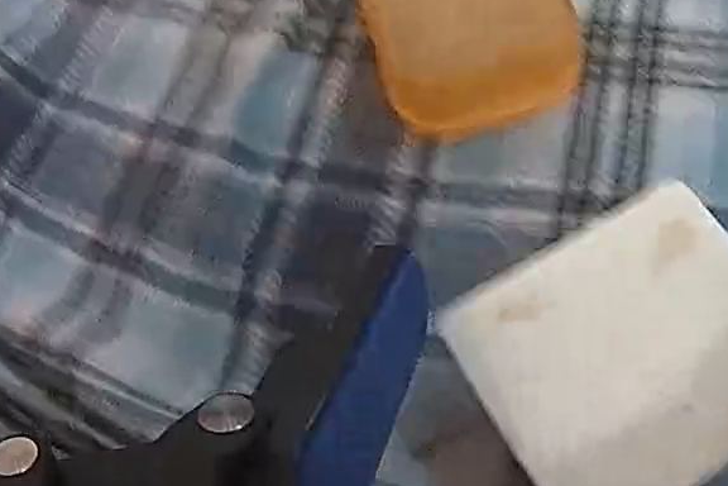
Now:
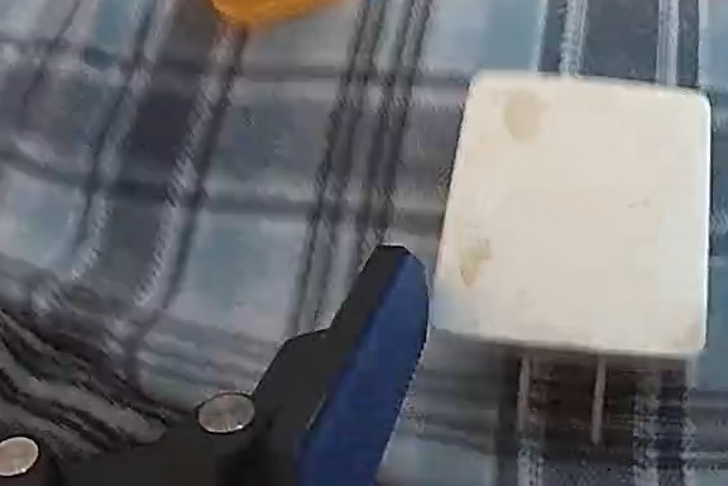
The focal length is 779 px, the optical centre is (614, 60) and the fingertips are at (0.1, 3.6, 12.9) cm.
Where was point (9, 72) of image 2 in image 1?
[128, 160]
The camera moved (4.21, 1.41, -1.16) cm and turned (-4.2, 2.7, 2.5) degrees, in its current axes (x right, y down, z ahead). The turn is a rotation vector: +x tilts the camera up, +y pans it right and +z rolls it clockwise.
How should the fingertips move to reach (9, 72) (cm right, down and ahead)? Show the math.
Match in image 1: (128, 160)
Lens distortion: too large to triangulate
Depth ≈ 16.0 cm
Right of the camera ≈ -16.0 cm
Down from the camera ≈ 0.3 cm
Offset = (right, down, depth) − fingertips = (-16.0, 0.3, 16.0) − (0.1, 3.6, 12.9) = (-16.1, -3.3, 3.1) cm
Between the fingers? no
